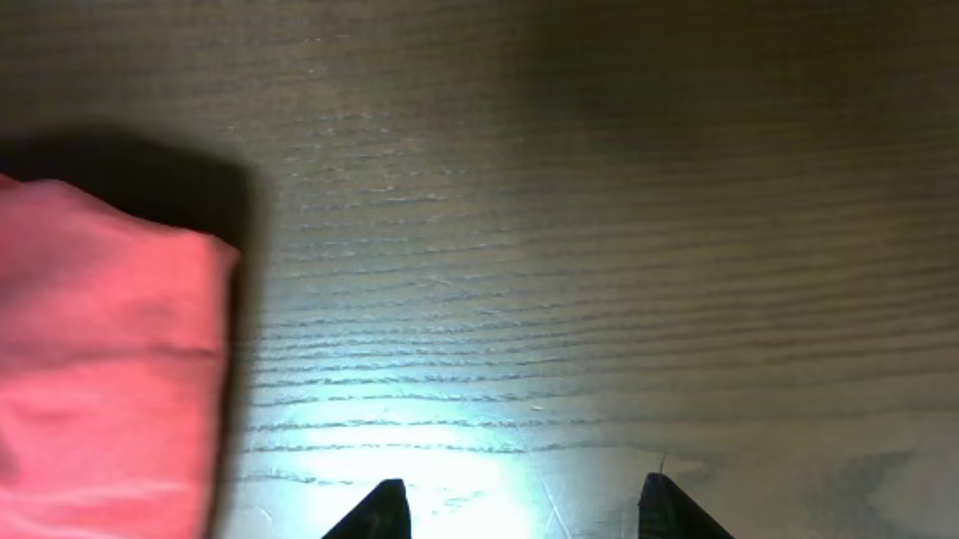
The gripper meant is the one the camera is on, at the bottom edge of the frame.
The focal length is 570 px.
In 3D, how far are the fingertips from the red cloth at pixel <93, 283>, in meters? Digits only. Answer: 0.147
